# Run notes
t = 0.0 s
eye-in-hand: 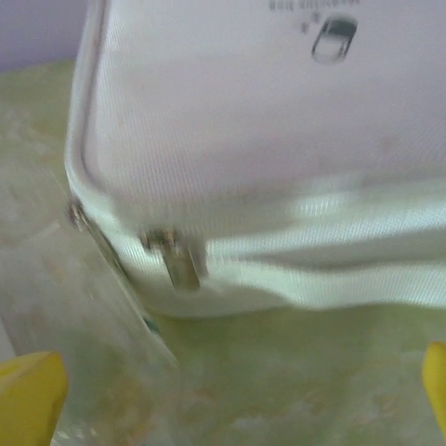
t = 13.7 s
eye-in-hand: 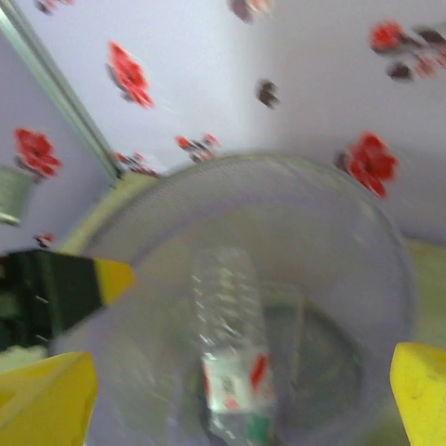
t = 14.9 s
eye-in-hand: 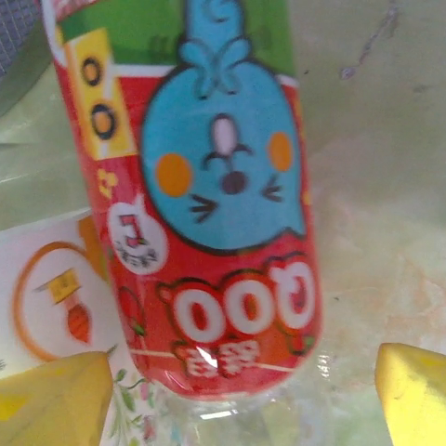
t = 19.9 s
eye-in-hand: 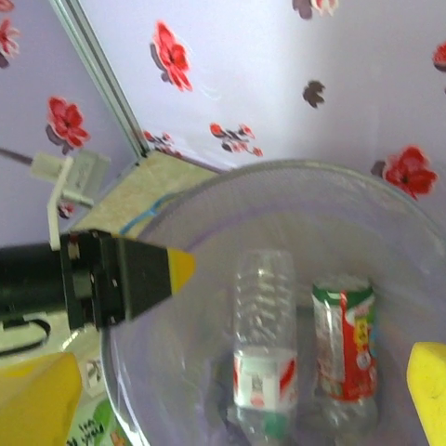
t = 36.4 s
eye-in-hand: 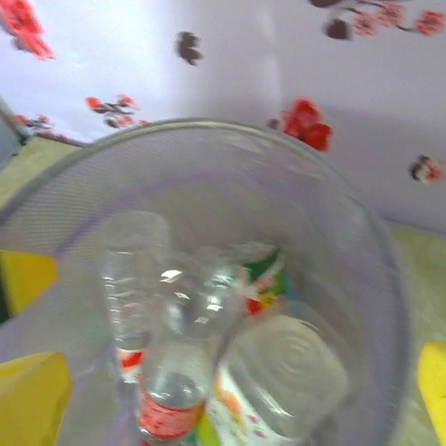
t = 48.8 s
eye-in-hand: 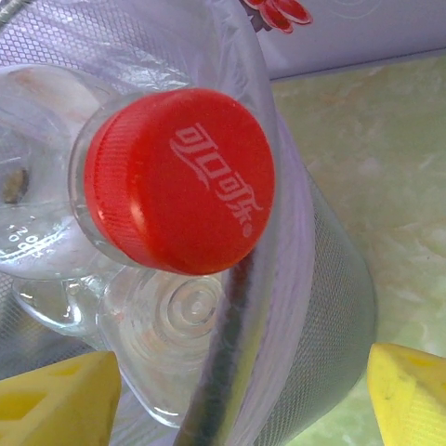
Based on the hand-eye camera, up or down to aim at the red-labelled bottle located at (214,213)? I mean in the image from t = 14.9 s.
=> up
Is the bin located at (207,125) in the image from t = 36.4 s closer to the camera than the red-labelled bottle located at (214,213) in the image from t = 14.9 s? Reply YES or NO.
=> NO
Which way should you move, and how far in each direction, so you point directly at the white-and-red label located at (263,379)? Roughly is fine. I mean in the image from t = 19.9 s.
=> 1 in to the right and 8 in down
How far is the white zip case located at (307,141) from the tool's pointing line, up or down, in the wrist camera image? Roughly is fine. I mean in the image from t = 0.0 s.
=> 2 in up
